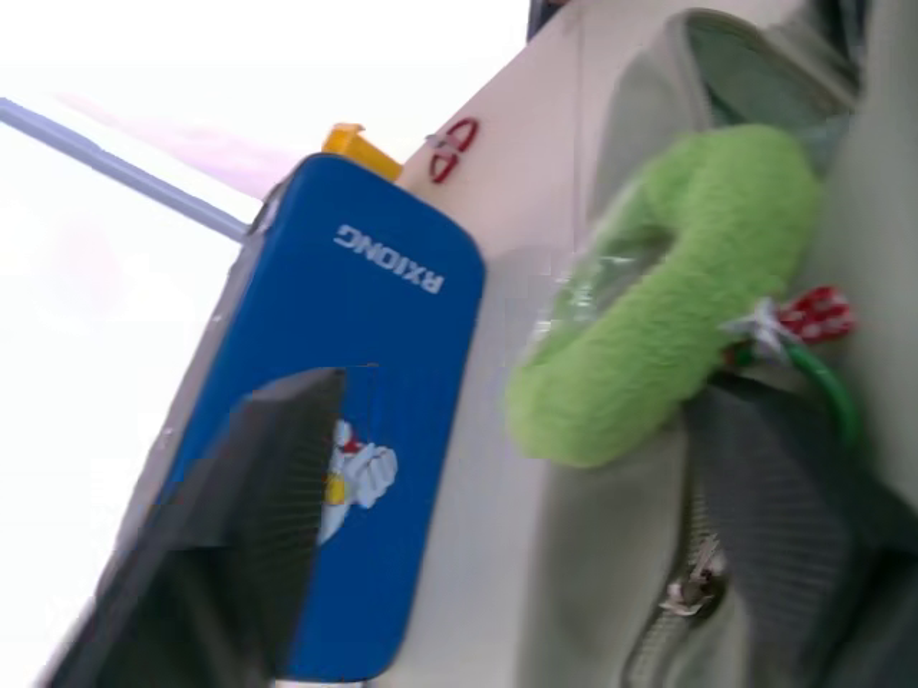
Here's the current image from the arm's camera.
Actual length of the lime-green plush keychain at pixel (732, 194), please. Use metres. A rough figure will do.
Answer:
About 0.07 metres
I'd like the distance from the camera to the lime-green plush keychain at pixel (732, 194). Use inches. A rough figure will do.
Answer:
About 4 inches
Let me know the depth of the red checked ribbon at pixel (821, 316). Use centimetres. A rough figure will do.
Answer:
About 9 centimetres
